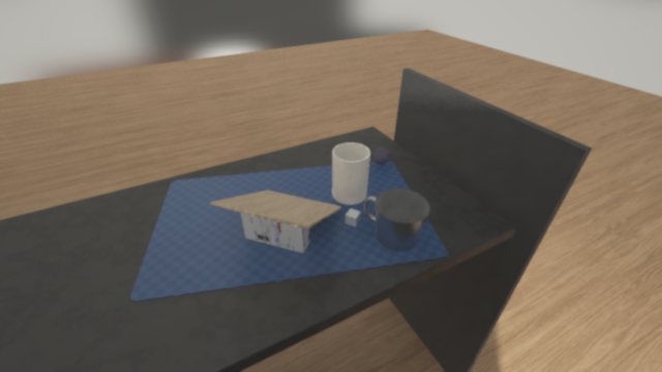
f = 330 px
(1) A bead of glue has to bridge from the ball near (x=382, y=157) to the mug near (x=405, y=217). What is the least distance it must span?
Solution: about 19.9 centimeters
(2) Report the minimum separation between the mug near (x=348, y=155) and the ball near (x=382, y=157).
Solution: about 7.9 centimeters
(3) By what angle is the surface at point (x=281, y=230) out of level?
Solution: about 90°
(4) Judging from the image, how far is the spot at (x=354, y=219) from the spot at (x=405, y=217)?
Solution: about 10.5 centimeters
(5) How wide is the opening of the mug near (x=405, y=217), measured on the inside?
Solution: about 9.3 centimeters
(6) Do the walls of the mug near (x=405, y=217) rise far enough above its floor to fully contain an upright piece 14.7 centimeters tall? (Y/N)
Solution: N
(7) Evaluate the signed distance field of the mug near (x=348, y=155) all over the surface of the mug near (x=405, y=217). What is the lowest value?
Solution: about 5.6 centimeters
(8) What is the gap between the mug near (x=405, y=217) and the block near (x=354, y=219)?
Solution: about 1.2 centimeters
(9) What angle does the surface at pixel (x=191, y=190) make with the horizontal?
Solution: about 0°
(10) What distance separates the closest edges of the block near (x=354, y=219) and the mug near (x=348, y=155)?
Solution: about 3.9 centimeters
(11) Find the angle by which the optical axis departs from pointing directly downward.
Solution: about 53°
